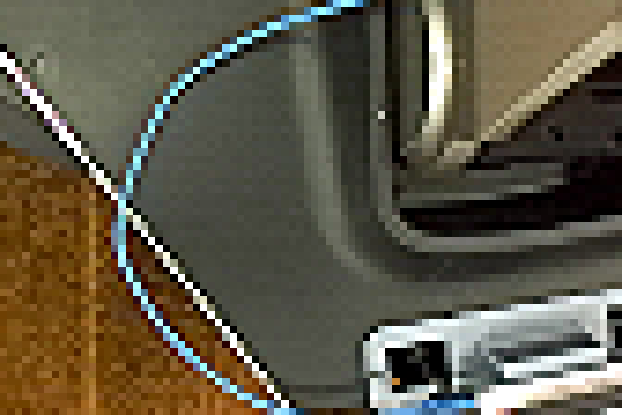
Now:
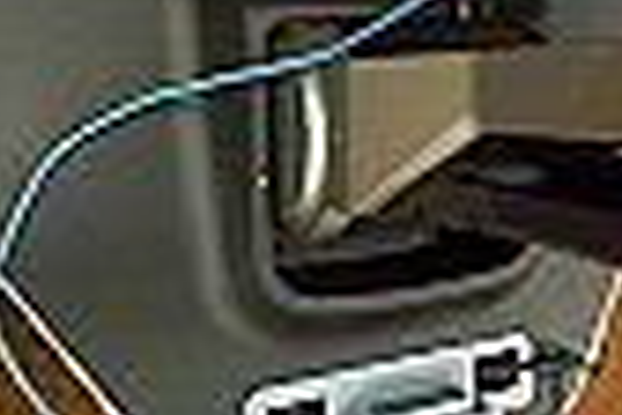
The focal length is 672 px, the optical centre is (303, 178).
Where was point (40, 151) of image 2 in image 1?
[161, 85]
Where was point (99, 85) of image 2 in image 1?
[215, 19]
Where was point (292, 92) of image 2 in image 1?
[414, 17]
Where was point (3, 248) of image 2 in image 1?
[129, 180]
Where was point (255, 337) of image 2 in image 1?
[375, 275]
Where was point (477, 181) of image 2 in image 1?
out of view
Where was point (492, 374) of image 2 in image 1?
out of view
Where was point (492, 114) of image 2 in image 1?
out of view
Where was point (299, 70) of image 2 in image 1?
out of view
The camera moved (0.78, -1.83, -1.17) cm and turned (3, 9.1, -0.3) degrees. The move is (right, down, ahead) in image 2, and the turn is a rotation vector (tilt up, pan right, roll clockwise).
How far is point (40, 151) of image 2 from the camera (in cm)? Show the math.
Same point in image 1: (161, 85)
Lens distortion: small
With the camera's turn undone = (161, 85) rotated by (-3, -9.1, 0.3) degrees = (46, 116)
Parallax in y = 116 − 151 = -35 px
Pixels from centre = 116 − 178 = -62 px
Depth = (focal length × move down − pixels from centre × move ahead) ÷ parallax = (672 × (-1.83) − (-62) × (-1.17)) ÷ (-35) = (-1229.76 − 72.54) ÷ (-35) = -1302.3 ÷ (-35) = 37.2 cm
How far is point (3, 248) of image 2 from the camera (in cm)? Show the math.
Same point in image 1: (129, 180)
Lens distortion: small
With the camera's turn undone = (129, 180) rotated by (-3, -9.1, 0.3) degrees = (9, 215)
Parallax in y = 215 − 248 = -33 px
Pixels from centre = 215 − 178 = 37 px
Depth = (focal length × move down − pixels from centre × move ahead) ÷ parallax = (672 × (-1.83) − 37 × (-1.17)) ÷ (-33) = (-1229.76 − (-43.29)) ÷ (-33) = -1186.47 ÷ (-33) = 36.0 cm
